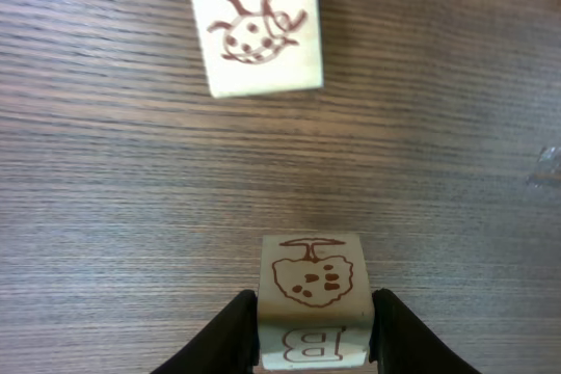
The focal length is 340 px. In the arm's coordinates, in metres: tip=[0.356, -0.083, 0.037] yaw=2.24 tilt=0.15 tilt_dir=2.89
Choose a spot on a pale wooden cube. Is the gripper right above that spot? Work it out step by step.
Pale wooden cube: at (316, 316)
Going straight down, the gripper lands at: (315, 307)
Gap right in the image ≈ -0.001 m
Gap up in the image ≈ 0.005 m, after correcting for the viewing angle (in raw pixels, the point is below the landing spot)
Image right, in the arm's axes = (cos(yaw), sin(yaw)) = (cos(2.24), sin(2.24)) = (-0.620, 0.784)
Image up, in the arm's axes = (-sin(yaw), cos(yaw)) = (-0.784, -0.620)
Move = gap right · image right + gap up · image up = -0.001 · (-0.620, 0.784) + 0.005 · (-0.784, -0.620) = (-0.003, -0.004) m
Goal = tip + move = (0.356, -0.083) + (-0.003, -0.004) = (0.353, -0.087) m
Length of the move = √((-0.003)² + (-0.004)²) = 0.005 m
Lined up (within 0.02 m)? 0.005 < 0.02, so yes
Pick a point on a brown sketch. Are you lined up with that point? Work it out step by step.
Brown sketch: at (316, 289)
Going straight down, the gripper lands at: (315, 307)
Gap right in the image ≈ 0.000 m
Gap up in the image ≈ 0.008 m
Image right, in the arm's axes = (cos(yaw), sin(yaw)) = (cos(2.24), sin(2.24)) = (-0.620, 0.784)
Image up, in the arm's axes = (-sin(yaw), cos(yaw)) = (-0.784, -0.620)
Move = gap right · image right + gap up · image up = 0.000 · (-0.620, 0.784) + 0.008 · (-0.784, -0.620) = (-0.006, -0.005) m
Goal = tip + move = (0.356, -0.083) + (-0.006, -0.005) = (0.350, -0.088) m
Length of the move = √((-0.006)² + (-0.005)²) = 0.008 m
Lined up (within 0.02 m)? 0.008 < 0.02, so yes
